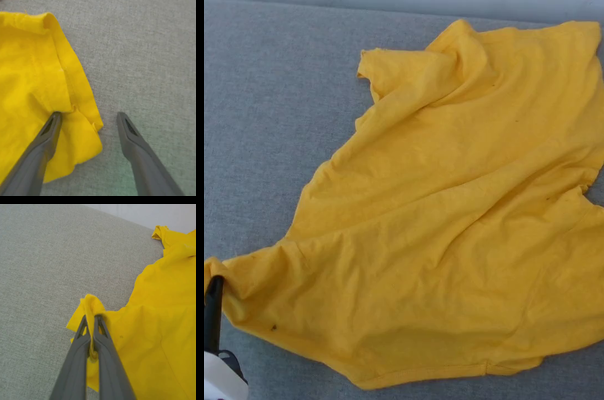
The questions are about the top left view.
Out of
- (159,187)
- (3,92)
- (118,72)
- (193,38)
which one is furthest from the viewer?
(193,38)

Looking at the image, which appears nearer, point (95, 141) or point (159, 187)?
point (159, 187)

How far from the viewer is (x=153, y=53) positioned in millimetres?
124

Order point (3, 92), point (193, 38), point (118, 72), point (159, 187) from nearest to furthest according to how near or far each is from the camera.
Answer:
1. point (159, 187)
2. point (3, 92)
3. point (118, 72)
4. point (193, 38)

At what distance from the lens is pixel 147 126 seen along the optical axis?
0.11m

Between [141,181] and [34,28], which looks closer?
[141,181]

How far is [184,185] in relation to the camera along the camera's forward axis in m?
0.10

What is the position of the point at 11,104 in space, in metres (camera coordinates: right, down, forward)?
(-0.054, 0.004, 0.087)

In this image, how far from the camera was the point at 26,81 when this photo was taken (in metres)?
0.09

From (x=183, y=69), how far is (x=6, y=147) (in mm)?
144

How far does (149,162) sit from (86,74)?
0.07 meters

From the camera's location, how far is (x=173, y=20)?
141 millimetres

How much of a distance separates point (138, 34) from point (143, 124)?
0.254 ft

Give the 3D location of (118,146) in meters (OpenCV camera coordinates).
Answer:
(0.014, 0.033, 0.099)

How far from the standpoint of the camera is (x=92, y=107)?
10.0cm

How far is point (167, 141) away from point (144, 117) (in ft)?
0.08

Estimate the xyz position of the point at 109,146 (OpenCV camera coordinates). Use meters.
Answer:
(0.007, 0.033, 0.098)

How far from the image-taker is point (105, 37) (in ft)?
0.40

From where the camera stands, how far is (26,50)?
97 mm

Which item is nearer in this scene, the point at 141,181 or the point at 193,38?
the point at 141,181

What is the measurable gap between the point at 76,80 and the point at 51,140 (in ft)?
0.14

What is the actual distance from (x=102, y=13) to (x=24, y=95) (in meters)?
0.10

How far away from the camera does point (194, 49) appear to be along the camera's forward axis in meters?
0.13
